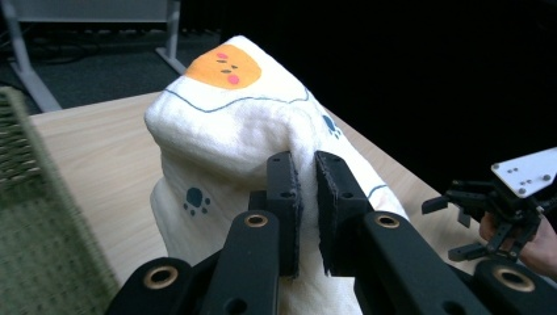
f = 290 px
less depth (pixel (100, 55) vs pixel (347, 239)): Pixel (347, 239).
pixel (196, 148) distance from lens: 11.3 cm.
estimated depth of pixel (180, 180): 14.8 cm.
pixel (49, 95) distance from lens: 132.0 cm.
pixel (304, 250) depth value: 9.1 cm.
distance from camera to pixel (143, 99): 47.2 cm.
